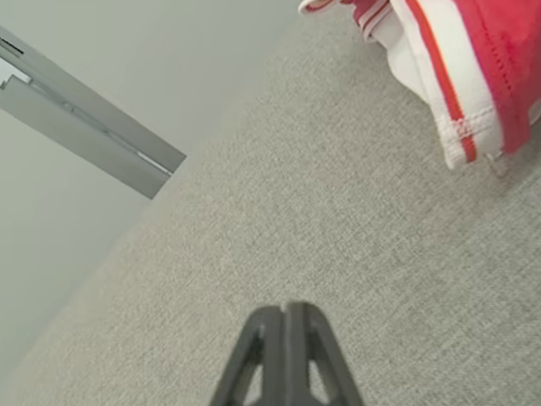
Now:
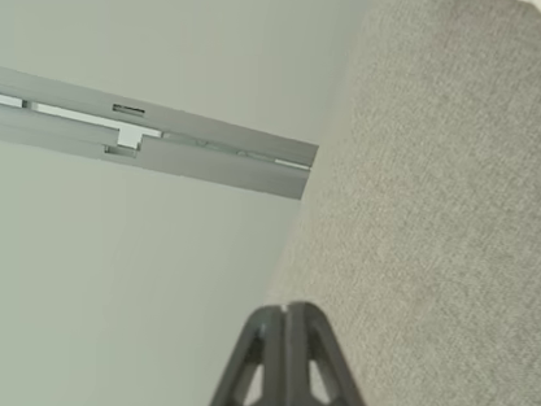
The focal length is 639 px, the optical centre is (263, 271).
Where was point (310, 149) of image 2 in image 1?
[177, 155]
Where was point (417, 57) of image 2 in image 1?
[308, 104]
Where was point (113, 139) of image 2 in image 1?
out of view
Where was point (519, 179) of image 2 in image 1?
[363, 234]
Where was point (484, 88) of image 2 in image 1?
[357, 150]
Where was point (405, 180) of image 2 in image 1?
[264, 206]
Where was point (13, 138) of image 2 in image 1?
out of view
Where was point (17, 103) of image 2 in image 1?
out of view
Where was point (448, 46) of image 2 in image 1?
[338, 104]
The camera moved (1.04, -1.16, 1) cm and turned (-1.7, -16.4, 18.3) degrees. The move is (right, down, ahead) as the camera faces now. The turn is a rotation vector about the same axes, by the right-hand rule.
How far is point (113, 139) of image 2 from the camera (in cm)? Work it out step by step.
In image 1: out of view, so can't triangulate
Depth ≈ 68.1 cm
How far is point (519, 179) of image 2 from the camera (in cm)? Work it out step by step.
In image 1: (363, 234)
Lens distortion: small
Without the rotation = (363, 234) rotated by (1.7, 16.4, -18.3) degrees = (540, 148)
Disparity in y = 148 − 179 = -31 px
Pixels from centre = 148 − 271 = -123 px
Depth = (focal length × move down − pixels from centre × move ahead) / disparity = (639 × (-1.16) − (-123) × 1) / (-31) = (-741.24 − (-123)) / (-31) = -618.24 / (-31) = 19.9 cm
